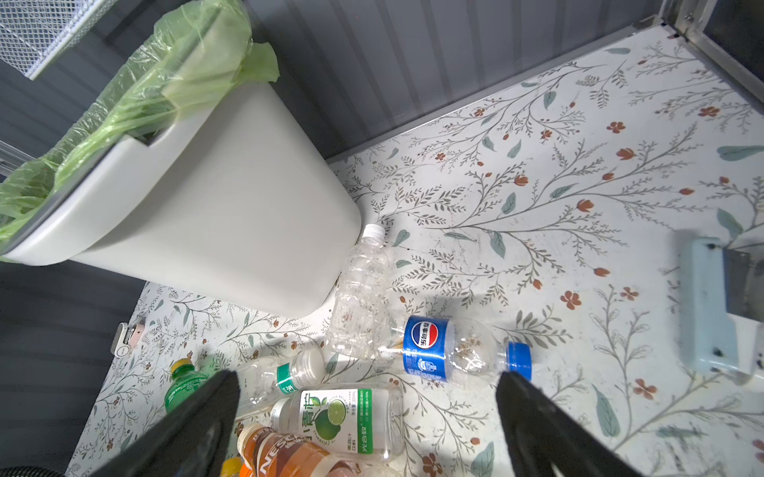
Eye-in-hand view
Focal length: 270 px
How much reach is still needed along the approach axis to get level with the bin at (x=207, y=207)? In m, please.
Roughly 0.157 m
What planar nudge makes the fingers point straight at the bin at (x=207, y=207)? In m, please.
0.136 m left, 0.001 m up
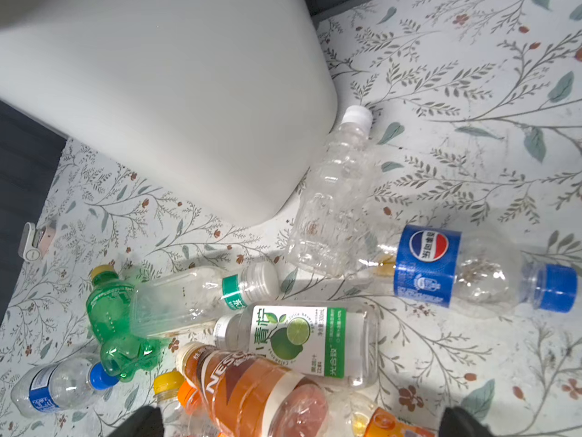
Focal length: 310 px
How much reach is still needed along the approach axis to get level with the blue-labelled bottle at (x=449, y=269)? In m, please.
Roughly 0.126 m
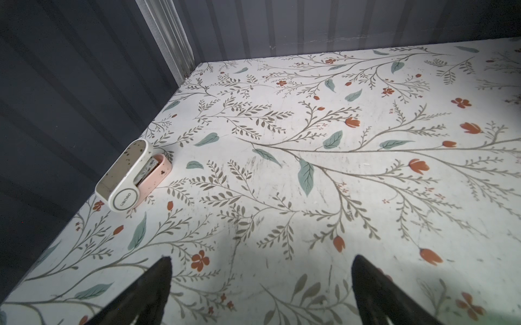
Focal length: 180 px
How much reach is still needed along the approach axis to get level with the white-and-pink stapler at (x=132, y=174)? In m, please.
Roughly 0.087 m
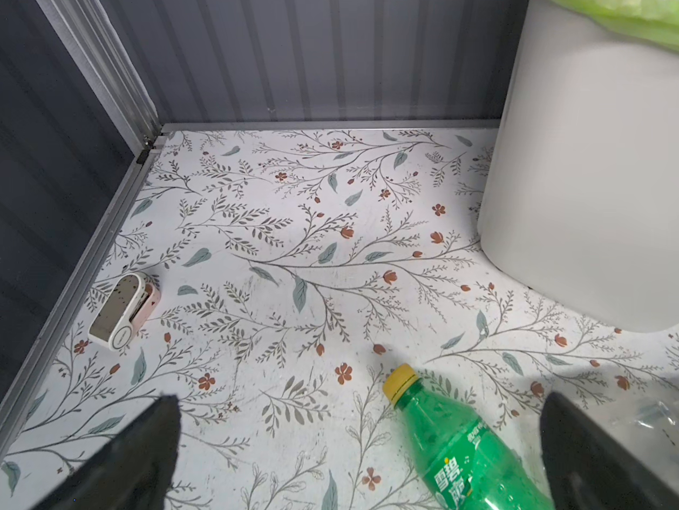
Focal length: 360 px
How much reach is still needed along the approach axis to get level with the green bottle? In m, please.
Roughly 0.083 m
